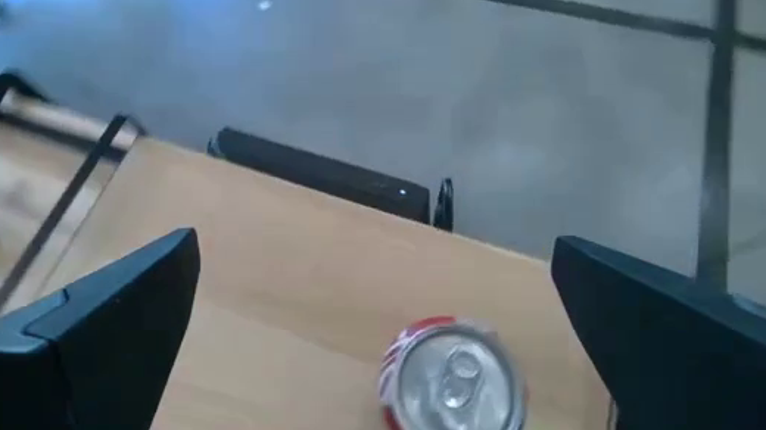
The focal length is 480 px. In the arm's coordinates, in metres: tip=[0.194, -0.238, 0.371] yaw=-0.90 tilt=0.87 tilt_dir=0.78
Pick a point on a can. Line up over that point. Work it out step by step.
Can: at (452, 389)
Spot straight below the gripper: (400, 340)
Gap right in the image ≈ 0.021 m
Gap up in the image ≈ -0.020 m
Image right, in the arm's axes = (cos(yaw), sin(yaw)) = (cos(-0.90), sin(-0.90)) = (0.622, -0.783)
Image up, in the arm's axes = (-sin(yaw), cos(yaw)) = (0.783, 0.622)
Move = gap right * image right + gap up * image up = 0.021 * (0.622, -0.783) + (-0.020) * (0.783, 0.622) = (-0.003, -0.029) m
Goal = tip + move = (0.194, -0.238) + (-0.003, -0.029) = (0.191, -0.267) m
Distance to move = sqrt((-0.003)^2 + (-0.029)^2) = 0.029 m
Lined up before moving (within 0.02 m)? 0.029 >= 0.02, so no
